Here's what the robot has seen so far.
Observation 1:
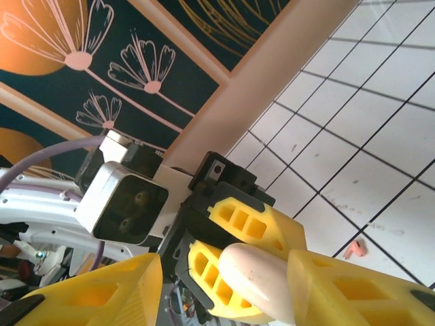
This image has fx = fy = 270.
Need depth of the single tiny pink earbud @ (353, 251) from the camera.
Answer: Approx. 36.2cm
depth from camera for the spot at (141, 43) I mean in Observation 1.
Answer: Approx. 61.8cm
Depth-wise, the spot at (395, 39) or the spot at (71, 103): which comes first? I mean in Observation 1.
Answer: The spot at (395, 39)
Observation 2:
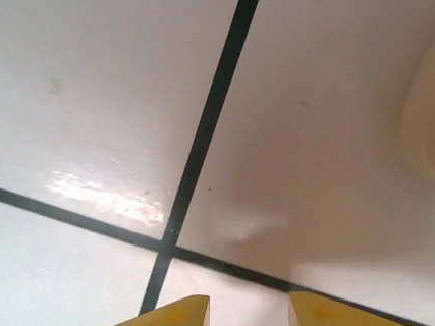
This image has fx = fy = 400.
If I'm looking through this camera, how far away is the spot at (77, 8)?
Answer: Approx. 8.7cm
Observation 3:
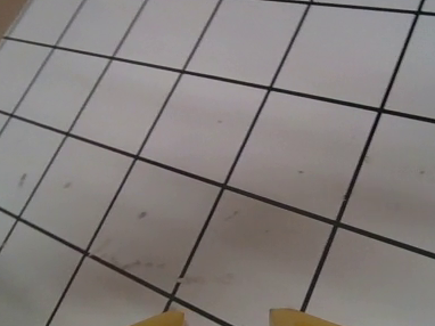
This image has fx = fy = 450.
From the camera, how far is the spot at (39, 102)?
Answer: Approx. 52.1cm
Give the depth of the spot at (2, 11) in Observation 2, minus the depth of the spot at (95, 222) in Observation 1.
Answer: -5.5cm
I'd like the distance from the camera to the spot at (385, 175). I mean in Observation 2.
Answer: Approx. 9.3cm
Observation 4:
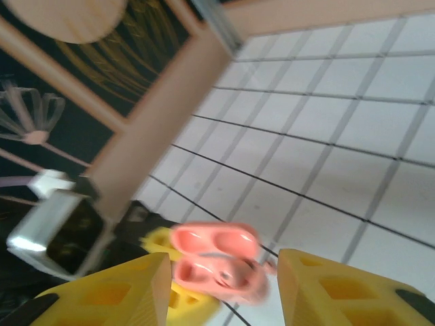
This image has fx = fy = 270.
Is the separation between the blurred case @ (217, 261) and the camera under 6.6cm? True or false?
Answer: False
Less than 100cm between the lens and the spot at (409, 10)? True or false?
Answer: True
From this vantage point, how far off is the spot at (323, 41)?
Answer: Approx. 59.1cm
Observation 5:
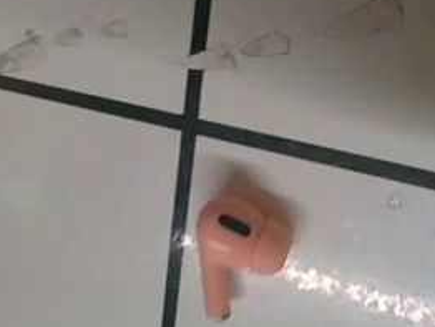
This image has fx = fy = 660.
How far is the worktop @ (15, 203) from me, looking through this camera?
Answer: Approx. 17.8cm
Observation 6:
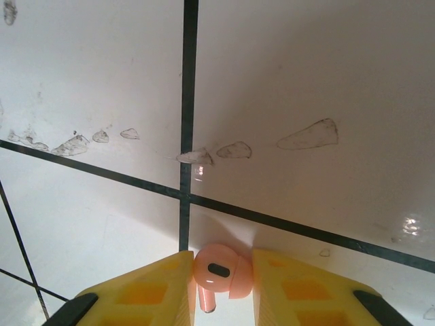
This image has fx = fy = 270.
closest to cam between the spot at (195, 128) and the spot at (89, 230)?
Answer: The spot at (195, 128)
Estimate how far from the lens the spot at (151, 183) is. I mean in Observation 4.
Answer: Approx. 68.3cm
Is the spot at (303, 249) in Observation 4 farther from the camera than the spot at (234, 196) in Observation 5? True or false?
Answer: True
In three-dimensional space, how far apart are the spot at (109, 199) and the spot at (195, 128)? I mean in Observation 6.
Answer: Approx. 5.1cm
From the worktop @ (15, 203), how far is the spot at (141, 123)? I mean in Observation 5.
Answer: Approx. 4.8cm
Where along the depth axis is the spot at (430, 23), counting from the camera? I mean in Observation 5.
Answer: Approx. 12.8cm
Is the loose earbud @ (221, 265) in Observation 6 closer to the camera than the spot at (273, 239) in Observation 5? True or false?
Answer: True
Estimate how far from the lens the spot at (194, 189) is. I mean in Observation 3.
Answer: Approx. 39.3cm
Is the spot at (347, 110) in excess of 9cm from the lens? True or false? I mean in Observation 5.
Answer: True
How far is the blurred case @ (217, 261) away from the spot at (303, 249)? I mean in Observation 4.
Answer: Approx. 25.6cm
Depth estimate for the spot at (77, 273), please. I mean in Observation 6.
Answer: Approx. 14.1cm
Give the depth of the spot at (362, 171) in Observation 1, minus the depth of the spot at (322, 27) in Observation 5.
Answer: 28.6cm
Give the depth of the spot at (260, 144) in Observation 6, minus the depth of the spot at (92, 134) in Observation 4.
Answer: -58.8cm
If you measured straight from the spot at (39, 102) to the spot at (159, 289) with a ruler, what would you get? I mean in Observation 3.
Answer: Approx. 28.2cm
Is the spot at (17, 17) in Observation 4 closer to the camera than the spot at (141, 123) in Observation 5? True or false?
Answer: False
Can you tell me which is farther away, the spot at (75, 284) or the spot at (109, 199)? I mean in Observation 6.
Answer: The spot at (75, 284)
